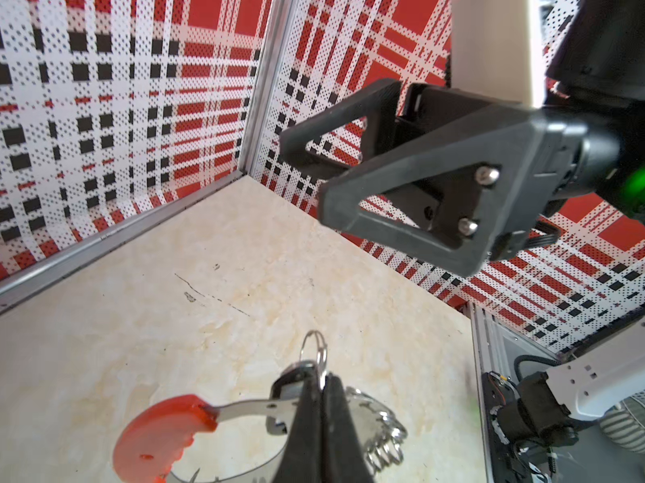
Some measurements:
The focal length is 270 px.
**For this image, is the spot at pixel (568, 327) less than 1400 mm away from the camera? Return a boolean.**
True

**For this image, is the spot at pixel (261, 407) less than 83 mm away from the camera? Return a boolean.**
False

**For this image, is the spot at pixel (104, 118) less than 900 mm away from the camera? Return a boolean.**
True

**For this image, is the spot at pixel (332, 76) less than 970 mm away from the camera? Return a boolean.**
True

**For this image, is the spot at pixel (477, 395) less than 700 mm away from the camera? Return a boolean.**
True

